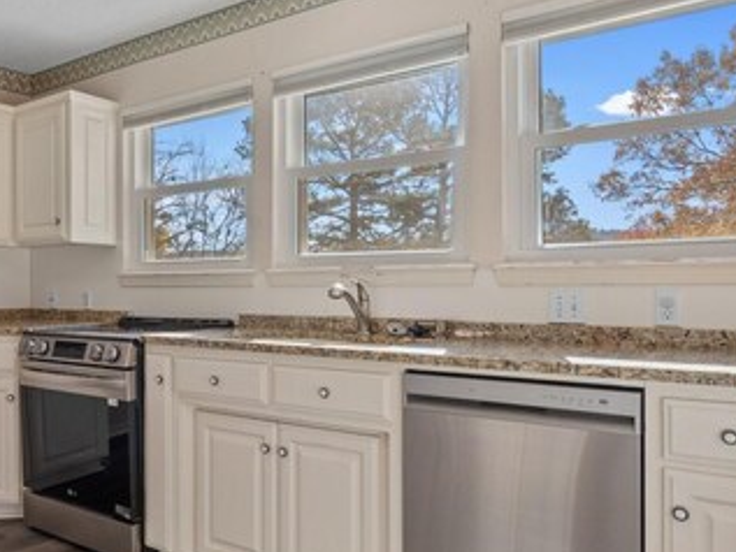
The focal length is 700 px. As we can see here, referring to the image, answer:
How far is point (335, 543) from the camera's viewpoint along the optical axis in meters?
2.25

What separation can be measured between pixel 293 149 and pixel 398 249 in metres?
0.71

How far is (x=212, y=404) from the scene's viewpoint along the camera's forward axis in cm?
252

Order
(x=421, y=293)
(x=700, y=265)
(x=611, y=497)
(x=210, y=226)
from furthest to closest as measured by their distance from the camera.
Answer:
(x=210, y=226) > (x=421, y=293) > (x=700, y=265) > (x=611, y=497)

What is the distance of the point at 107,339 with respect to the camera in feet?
8.99

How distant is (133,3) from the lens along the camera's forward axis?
10.5ft

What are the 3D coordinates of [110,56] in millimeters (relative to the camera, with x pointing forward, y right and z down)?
(3758, -1457, -1234)

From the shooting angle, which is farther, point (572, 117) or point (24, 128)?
point (24, 128)

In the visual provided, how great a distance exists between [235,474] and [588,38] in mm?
1992

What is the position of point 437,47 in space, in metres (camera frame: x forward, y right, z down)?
(2.81, 0.24, -0.88)

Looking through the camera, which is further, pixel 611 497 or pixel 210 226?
pixel 210 226

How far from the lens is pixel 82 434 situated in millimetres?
2808

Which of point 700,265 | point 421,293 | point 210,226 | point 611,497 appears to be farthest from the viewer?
point 210,226

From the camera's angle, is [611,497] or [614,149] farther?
[614,149]

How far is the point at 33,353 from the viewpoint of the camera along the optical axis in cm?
299

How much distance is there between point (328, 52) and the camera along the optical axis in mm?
3063

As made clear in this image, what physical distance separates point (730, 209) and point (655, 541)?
1135mm

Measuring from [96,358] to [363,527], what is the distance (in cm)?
132

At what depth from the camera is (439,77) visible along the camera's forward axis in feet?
9.57

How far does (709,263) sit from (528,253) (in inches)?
22.1

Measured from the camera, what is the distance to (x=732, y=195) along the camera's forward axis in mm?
2423

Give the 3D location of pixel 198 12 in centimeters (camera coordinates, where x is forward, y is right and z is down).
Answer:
(336, -85, -129)

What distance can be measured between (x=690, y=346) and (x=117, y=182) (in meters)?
2.82
